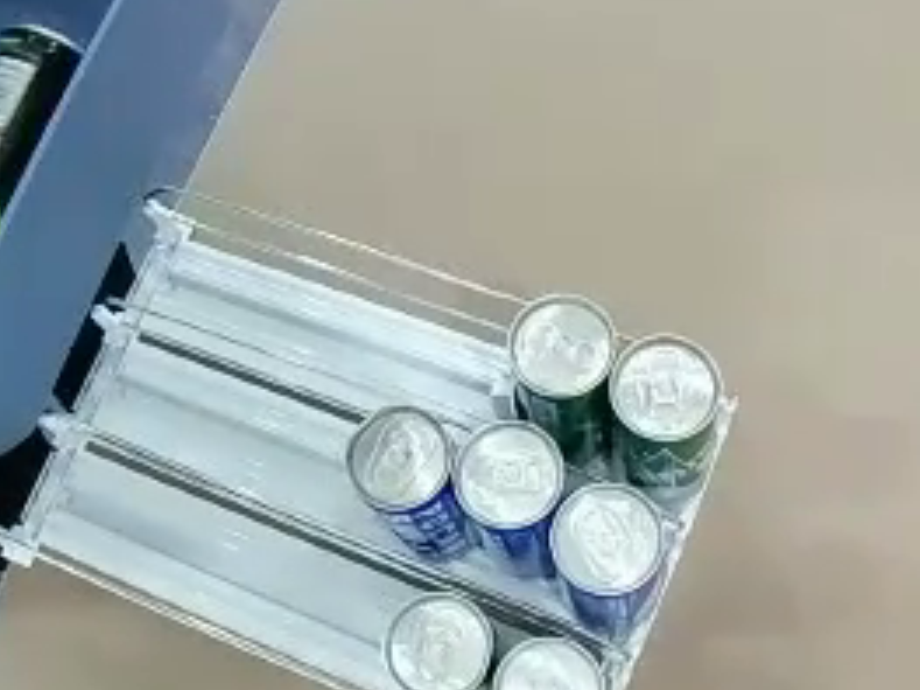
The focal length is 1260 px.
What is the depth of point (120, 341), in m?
0.79
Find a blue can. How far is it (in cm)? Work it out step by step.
Location: (397, 460)
Edge pixels: (366, 497), (451, 476)
Span in the image = sqrt((451 - 366)^2 + (497 - 476)^2) = 88 px
Physical span ≈ 4.1 cm
Depth = focal length * physical span / span in the image = 1260 * 4.1 / 88 = 58.7 cm
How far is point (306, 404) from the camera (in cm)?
75.0
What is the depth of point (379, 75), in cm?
79.7
